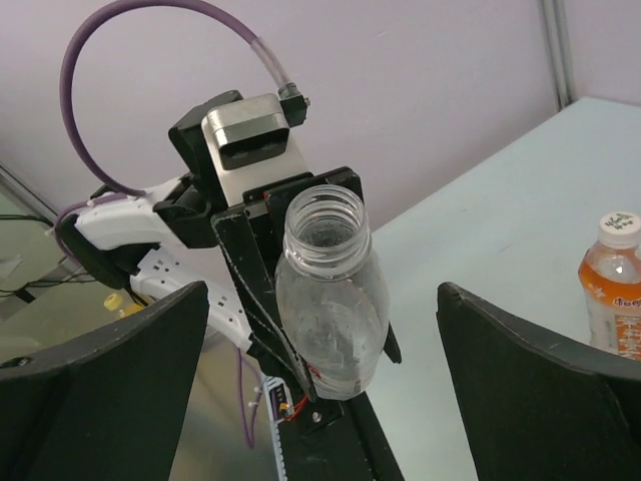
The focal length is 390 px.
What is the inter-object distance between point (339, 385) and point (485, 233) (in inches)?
21.74

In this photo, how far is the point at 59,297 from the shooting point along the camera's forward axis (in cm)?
77.4

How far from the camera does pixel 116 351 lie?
3.30 inches

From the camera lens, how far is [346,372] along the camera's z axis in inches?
8.25

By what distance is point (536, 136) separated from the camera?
816 millimetres

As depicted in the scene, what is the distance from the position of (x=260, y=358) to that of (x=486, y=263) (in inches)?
15.38

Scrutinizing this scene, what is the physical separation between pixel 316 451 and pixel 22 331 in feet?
2.17

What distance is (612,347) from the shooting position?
1.279ft

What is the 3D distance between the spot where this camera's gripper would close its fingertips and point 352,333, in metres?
0.04

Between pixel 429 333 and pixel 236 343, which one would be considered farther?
pixel 429 333

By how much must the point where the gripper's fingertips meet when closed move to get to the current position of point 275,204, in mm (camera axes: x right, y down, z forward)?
(-30, -41, 101)

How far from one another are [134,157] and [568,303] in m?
0.74

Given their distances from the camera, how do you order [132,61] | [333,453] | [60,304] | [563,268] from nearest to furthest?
[333,453], [563,268], [132,61], [60,304]

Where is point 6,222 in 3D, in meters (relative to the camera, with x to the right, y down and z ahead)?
(-0.558, -0.035, 0.679)

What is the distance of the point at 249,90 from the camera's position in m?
0.70

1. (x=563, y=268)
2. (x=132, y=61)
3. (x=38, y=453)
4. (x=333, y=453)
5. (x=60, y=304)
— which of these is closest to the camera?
(x=38, y=453)

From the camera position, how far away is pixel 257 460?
59.3 centimetres

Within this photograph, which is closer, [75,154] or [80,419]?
[80,419]

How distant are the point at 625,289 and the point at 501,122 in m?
0.64

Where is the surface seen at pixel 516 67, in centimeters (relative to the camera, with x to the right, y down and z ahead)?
(40.4, -36.9, 81.8)

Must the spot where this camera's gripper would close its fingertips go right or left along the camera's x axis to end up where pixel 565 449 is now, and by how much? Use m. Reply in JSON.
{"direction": "right", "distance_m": 0.045}

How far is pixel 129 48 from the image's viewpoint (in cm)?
62.5

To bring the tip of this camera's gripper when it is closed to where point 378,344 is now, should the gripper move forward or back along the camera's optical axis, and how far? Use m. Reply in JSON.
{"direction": "forward", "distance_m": 0.051}

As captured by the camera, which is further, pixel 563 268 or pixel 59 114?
pixel 59 114

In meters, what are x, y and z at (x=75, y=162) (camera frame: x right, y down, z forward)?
(-0.438, -0.140, 0.680)

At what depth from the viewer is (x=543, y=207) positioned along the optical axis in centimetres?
66.8

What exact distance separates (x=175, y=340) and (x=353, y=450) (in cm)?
48.3
